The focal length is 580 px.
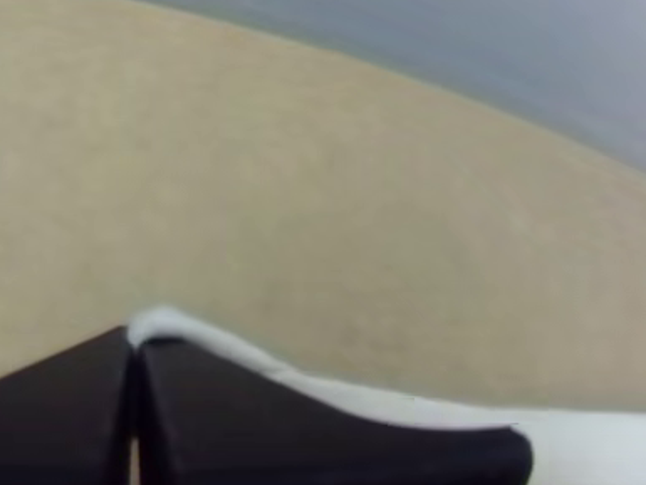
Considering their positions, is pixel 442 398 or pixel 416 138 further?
pixel 416 138

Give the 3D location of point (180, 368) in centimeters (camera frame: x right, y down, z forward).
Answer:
(-1.9, 1.7, 7.6)

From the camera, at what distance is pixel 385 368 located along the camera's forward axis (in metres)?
0.190

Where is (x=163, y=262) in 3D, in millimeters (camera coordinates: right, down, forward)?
(-49, 6, 175)

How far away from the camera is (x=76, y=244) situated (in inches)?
6.51

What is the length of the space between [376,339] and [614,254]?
16.8 centimetres

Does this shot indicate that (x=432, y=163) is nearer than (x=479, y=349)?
No

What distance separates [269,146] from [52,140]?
0.266ft

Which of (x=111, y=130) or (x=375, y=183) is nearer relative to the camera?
(x=111, y=130)

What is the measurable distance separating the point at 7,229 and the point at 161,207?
0.168ft

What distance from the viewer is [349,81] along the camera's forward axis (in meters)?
0.261

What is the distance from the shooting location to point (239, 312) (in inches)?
6.98

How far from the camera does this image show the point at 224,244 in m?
0.188

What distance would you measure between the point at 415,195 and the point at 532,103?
0.285m

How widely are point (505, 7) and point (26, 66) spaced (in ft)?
1.105

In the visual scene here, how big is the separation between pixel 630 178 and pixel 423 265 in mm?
205

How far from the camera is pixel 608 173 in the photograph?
0.324m

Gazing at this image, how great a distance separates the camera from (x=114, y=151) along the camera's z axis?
188mm

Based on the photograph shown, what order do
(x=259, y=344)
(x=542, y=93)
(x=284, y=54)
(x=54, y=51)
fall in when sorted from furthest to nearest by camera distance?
(x=542, y=93) > (x=284, y=54) > (x=54, y=51) > (x=259, y=344)

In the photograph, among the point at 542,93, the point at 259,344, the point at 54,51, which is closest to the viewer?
the point at 259,344

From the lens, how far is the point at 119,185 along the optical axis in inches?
7.20

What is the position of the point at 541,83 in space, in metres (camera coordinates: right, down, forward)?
(0.189, -0.122, 0.447)

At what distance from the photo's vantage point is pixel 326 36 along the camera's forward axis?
405 millimetres
